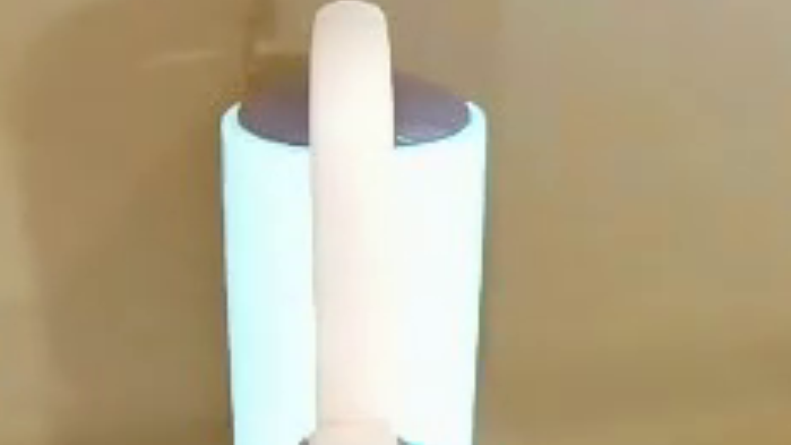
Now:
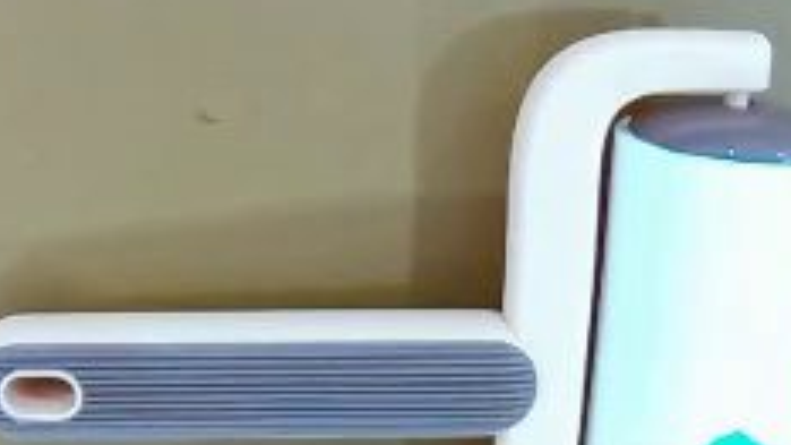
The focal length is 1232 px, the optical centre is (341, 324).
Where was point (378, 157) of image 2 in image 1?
out of view
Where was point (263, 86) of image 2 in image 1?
out of view
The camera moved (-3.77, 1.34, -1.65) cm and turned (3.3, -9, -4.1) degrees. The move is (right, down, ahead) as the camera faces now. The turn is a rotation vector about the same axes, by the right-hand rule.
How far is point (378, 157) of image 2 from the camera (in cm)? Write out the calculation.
Same point in image 1: out of view, so can't triangulate
Depth by eye ≈ 24.8 cm
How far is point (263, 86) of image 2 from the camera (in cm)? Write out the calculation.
Same point in image 1: out of view, so can't triangulate
Depth by eye ≈ 23.9 cm
